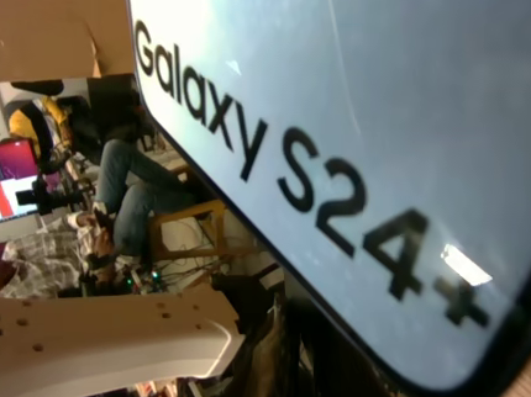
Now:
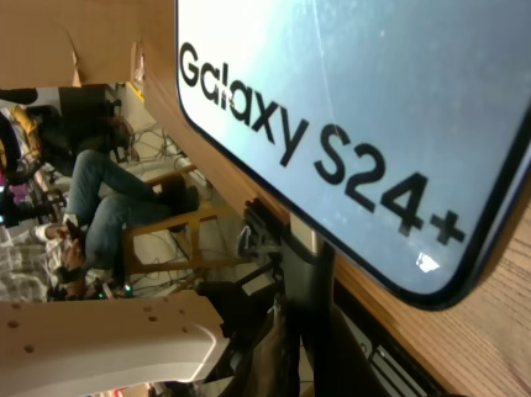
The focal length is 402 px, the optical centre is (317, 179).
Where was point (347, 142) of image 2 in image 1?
[315, 154]
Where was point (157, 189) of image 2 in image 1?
[182, 177]
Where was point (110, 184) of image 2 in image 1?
[137, 173]
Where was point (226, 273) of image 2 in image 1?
[250, 260]
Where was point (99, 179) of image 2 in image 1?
[126, 168]
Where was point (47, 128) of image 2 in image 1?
[77, 119]
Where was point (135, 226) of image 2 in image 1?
[161, 213]
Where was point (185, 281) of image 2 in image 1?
[211, 267]
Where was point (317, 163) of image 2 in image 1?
[281, 180]
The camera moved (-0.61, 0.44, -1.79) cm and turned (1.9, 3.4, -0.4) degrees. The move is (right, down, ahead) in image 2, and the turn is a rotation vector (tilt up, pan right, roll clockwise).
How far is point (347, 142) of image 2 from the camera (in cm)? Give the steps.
Match in image 1: (315, 154)
Lens distortion: small
With the camera's turn undone = (315, 154) rotated by (-1.9, -3.4, 0.4) degrees = (291, 167)
Parallax in x = 291 - 347 = -56 px
Pixels from centre = 291 - 317 = -26 px
Depth = (focal length * move right - pixels from centre * move ahead) / parallax = (402 * (-0.61) - (-26) * (-1.79)) / (-56) = (-245.22 - 46.54) / (-56) = -291.76 / (-56) = 5.2 cm
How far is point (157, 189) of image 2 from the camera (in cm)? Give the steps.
Match in image 1: (182, 177)
Lens distortion: small
With the camera's turn undone = (182, 177) rotated by (-1.9, -3.4, 0.4) degrees = (155, 189)
Parallax in x = 155 - 157 = -2 px, too small to triangulate
Depth ~ 231.0 cm
